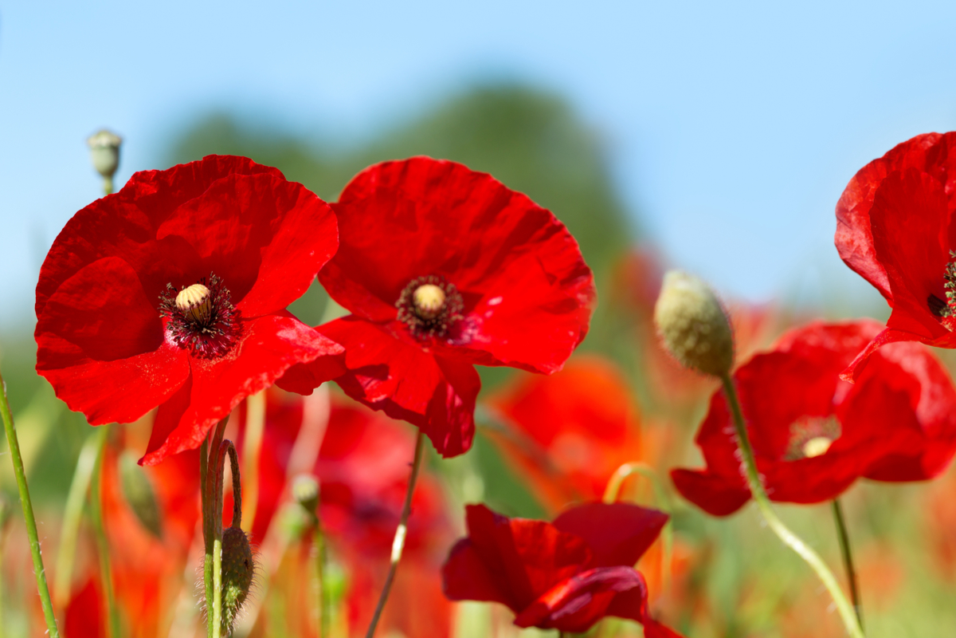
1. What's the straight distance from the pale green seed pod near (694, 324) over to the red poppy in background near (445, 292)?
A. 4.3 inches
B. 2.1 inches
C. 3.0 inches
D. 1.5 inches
B
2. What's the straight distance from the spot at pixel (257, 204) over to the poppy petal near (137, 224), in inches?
0.9 inches.
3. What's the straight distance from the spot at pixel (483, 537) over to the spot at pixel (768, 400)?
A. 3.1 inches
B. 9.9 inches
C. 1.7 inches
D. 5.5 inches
A
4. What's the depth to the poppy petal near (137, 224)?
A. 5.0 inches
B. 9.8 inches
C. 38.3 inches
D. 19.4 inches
B
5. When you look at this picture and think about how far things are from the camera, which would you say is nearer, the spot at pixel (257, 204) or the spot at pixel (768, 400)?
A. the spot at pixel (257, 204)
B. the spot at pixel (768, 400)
A
